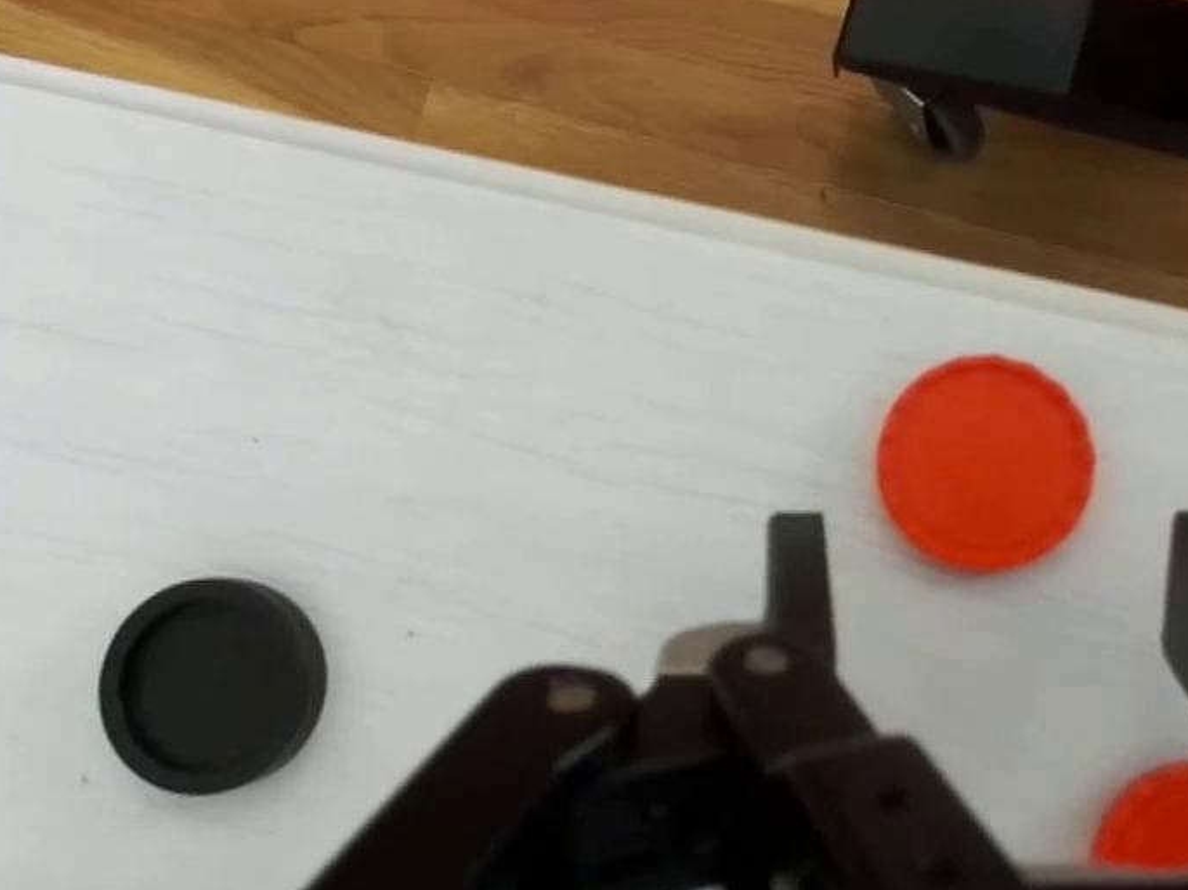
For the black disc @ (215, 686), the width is 3 cm.
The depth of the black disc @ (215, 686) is 19 cm.
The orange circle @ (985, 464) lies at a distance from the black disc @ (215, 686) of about 12 cm.
